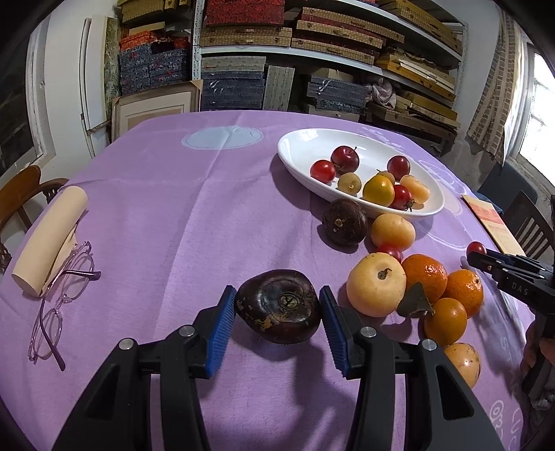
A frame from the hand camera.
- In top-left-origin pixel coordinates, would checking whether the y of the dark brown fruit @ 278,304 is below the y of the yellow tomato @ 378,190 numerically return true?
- no
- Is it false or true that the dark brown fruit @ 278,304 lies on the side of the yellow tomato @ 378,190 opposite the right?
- true
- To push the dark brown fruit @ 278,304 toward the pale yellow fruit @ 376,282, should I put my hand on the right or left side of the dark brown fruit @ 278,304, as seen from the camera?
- left
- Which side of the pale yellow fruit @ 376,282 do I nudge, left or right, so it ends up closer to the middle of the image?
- right
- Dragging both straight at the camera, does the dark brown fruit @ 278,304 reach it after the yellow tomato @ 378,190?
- no
